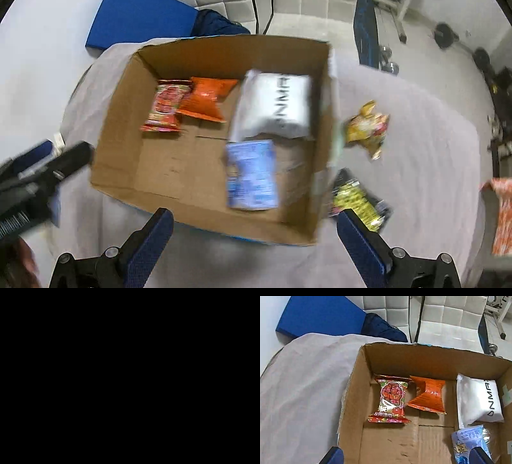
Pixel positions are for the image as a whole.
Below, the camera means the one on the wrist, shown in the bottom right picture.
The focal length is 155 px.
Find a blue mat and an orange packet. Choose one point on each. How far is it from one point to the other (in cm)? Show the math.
Blue mat: at (318, 306), depth ≈ 44.7 cm
Orange packet: at (429, 395), depth ≈ 30.2 cm
Offset across the image ≈ 52.6 cm
Depth offset = 44.7 - 30.2 = 14.5 cm
Straight-line distance = √(offset across the image² + depth offset²) = √(52.6² + 14.5²) = 54.6 cm
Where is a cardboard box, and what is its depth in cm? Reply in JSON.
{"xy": [351, 413], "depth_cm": 25.5}
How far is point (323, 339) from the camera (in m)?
0.39
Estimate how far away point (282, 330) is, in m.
0.35
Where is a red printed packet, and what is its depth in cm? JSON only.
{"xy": [390, 399], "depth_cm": 31.3}
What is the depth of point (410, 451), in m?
0.31
